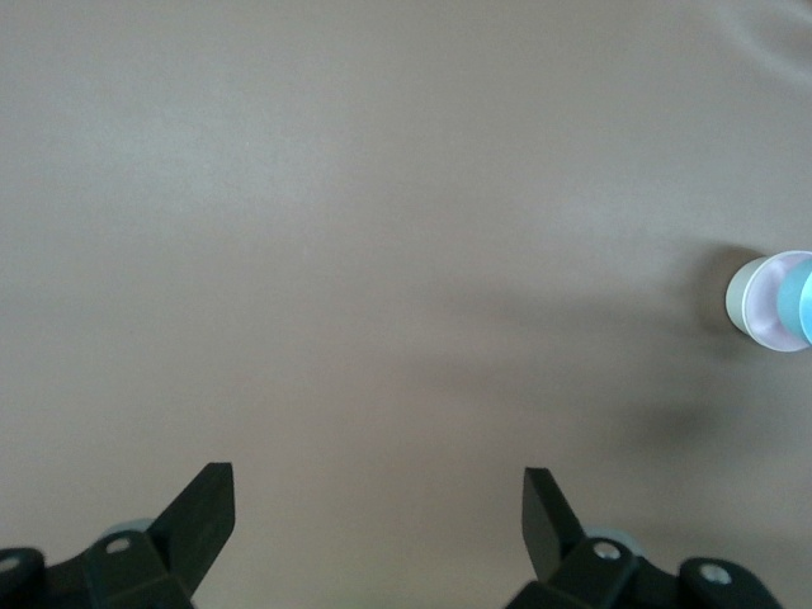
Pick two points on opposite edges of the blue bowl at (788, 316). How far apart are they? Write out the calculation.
Actual size ≈ 7.5 cm
Opposite edges: (794, 267), (794, 334)
Size in the image = 334 − 267 = 67 px
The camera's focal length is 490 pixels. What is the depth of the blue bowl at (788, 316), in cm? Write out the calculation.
Distance = focal length × actual size ÷ size in the image = 490 × 7.5 ÷ 67 = 54.9 cm
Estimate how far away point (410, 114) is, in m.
0.551
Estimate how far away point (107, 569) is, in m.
0.101
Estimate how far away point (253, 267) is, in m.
0.563
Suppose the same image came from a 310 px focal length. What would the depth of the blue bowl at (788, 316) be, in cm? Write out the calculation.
Distance = focal length × actual size ÷ size in the image = 310 × 7.5 ÷ 67 = 34.7 cm
